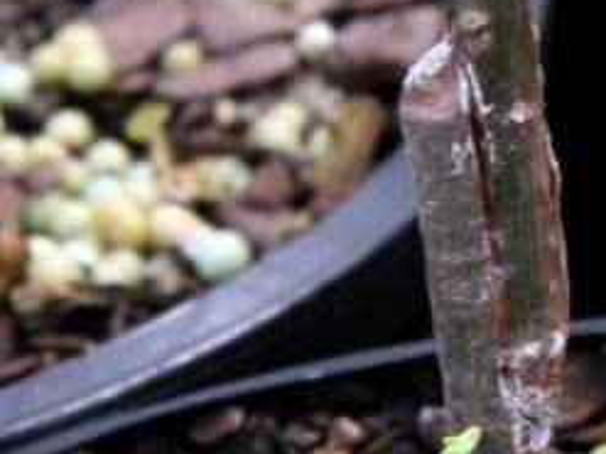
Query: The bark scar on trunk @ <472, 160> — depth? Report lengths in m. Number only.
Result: 0.252
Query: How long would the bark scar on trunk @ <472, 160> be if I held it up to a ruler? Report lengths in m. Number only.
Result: 0.028
